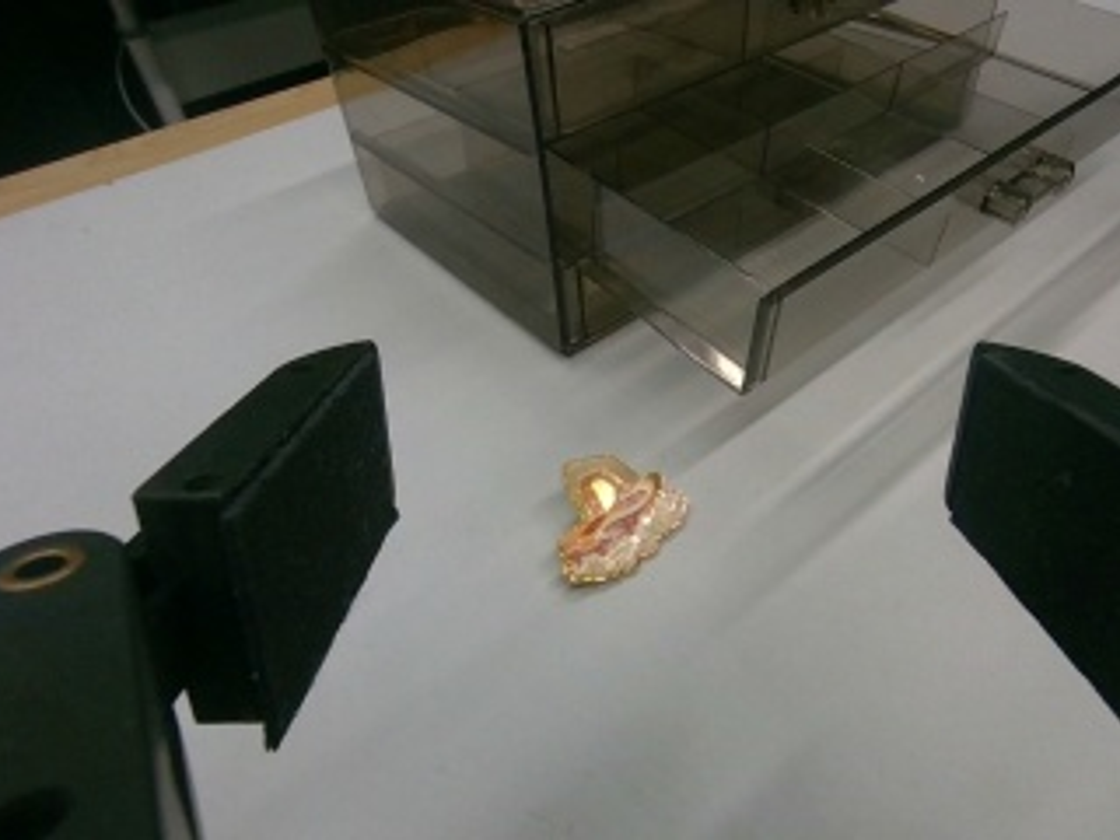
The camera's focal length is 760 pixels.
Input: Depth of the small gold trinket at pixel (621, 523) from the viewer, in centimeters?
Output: 19.3 cm
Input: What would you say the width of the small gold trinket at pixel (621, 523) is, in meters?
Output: 0.026 m
